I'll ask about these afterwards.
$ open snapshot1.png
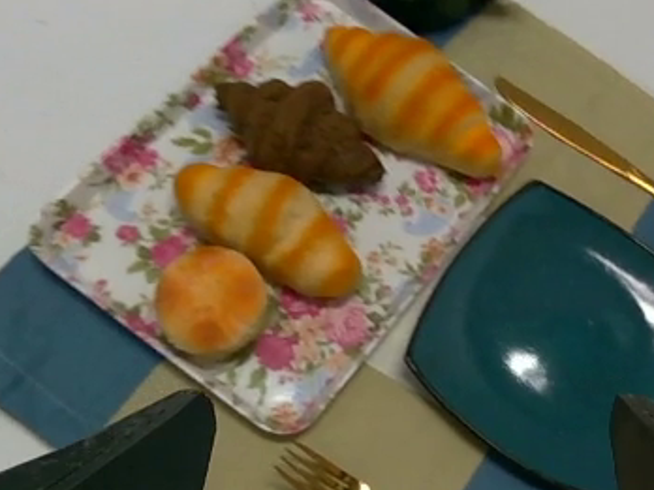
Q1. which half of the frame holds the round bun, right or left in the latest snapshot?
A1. Left

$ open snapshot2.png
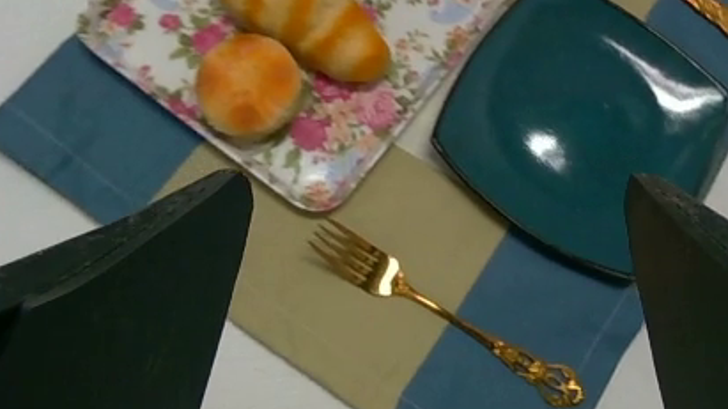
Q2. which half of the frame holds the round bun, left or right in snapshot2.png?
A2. Left

